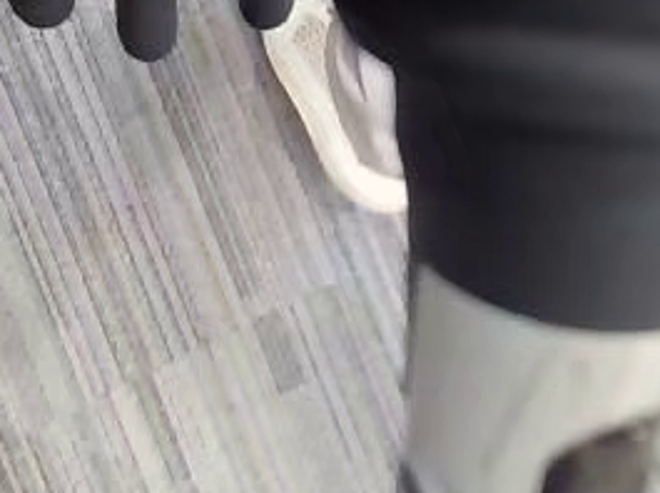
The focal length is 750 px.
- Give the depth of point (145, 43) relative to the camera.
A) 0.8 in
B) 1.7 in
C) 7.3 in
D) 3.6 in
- C
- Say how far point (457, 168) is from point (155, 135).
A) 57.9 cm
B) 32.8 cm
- A
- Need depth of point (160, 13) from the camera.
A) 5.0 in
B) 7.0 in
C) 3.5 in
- B
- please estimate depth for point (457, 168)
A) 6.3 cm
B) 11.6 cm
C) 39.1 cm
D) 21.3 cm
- A
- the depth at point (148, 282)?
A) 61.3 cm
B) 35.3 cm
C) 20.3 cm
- A
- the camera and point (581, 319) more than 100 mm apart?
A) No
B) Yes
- A
